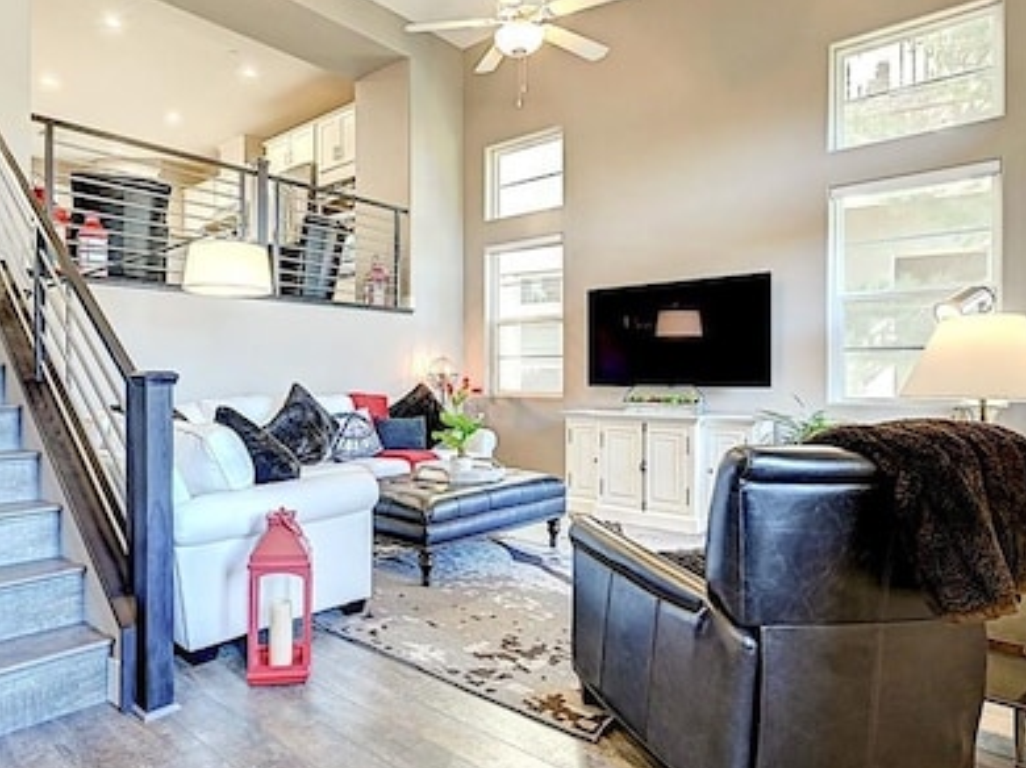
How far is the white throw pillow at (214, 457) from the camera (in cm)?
292.0
